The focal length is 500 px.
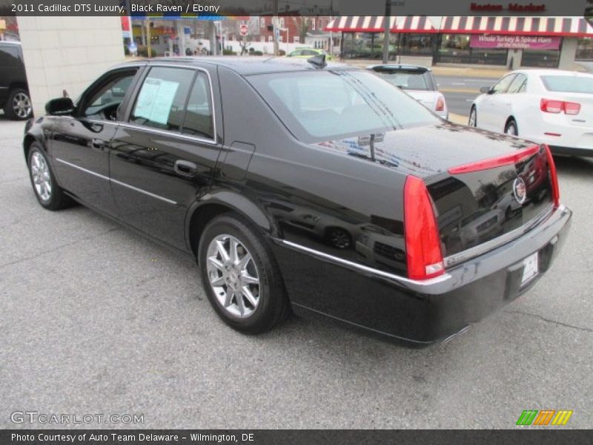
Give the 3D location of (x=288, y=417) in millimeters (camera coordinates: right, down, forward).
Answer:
(-38, 948, 2402)

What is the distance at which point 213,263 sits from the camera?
313 cm

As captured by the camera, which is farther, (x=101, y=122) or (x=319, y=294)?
(x=101, y=122)

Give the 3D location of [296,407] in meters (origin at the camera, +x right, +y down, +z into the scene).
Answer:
(0.00, 0.92, 2.47)

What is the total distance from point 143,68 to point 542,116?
5.52 meters

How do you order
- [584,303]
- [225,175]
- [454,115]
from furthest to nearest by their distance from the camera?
[454,115] > [584,303] > [225,175]

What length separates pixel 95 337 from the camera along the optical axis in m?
3.05

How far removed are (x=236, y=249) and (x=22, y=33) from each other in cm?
1170

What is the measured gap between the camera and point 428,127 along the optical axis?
127 inches

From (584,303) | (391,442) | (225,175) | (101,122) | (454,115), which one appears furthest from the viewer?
(454,115)

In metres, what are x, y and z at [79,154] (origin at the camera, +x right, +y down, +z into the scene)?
(-1.92, -0.60, 4.38)

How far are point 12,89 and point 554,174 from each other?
42.1 ft

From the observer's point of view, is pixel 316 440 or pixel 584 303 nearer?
pixel 316 440

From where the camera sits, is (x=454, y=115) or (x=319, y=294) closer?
(x=319, y=294)

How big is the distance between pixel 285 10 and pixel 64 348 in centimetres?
5676

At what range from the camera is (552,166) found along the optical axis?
9.96 feet

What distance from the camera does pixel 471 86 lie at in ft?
79.6

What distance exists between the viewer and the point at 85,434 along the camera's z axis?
90.9 inches

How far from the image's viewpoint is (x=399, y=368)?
2.78 meters

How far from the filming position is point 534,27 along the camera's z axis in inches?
1320

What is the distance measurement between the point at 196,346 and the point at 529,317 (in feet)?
7.08

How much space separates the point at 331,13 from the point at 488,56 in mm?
15043

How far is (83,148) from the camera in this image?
4293 millimetres
